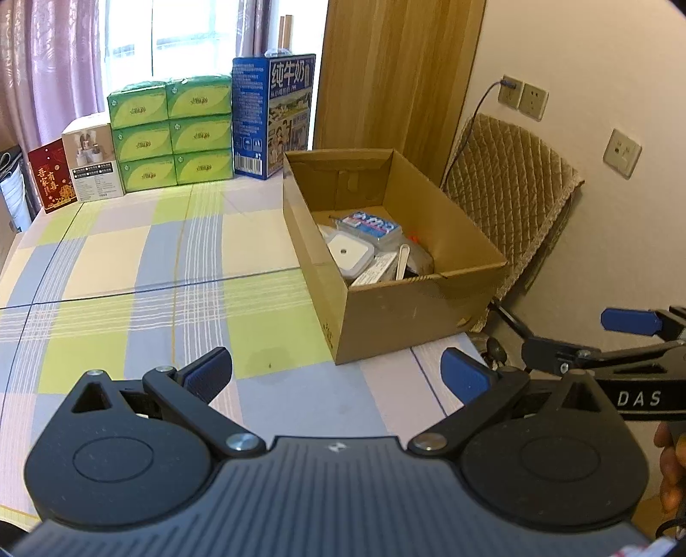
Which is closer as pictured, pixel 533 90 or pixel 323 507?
pixel 323 507

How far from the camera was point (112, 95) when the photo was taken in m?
0.438

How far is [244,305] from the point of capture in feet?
1.402

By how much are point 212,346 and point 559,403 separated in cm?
37.7

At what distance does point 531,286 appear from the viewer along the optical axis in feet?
2.624

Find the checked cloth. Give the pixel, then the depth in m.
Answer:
(129,266), 0.449 m

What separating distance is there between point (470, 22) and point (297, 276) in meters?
0.915

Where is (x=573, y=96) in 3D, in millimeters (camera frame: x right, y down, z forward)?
(575, -431, 529)

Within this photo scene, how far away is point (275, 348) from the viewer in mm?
382

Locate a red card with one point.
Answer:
[52,176]

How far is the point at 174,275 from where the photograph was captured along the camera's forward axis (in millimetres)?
449

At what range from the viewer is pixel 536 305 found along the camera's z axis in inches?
31.07

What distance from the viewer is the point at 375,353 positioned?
0.378m

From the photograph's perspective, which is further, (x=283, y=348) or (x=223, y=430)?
(x=283, y=348)

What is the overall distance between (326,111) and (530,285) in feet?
2.443

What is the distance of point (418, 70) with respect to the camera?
2.513 feet

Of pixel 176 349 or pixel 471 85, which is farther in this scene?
pixel 471 85

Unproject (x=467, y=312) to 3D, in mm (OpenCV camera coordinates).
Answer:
(168, 51, 388)

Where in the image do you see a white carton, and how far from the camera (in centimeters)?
(92, 161), 51.1 centimeters

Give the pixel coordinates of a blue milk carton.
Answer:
(275, 116)

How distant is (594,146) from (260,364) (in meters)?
0.819
